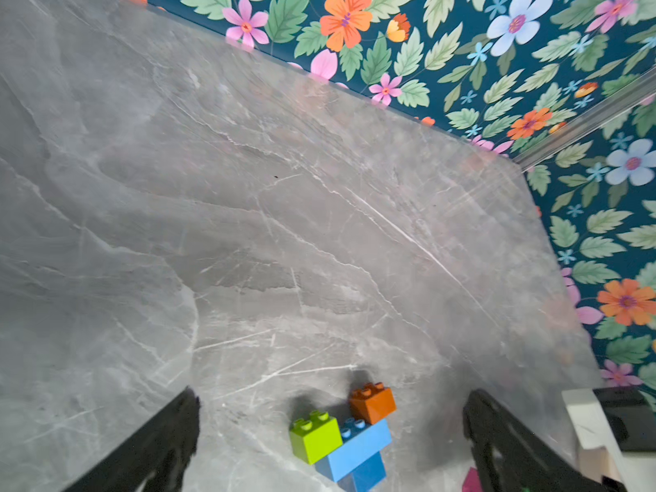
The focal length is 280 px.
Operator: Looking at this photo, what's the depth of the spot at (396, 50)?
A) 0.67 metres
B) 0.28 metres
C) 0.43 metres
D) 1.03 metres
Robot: C
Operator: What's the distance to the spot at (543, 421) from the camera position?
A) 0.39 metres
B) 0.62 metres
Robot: A
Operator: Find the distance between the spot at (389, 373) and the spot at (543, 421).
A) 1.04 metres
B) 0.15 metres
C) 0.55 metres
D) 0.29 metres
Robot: D
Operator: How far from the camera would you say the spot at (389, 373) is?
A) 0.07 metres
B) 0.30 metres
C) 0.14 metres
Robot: B
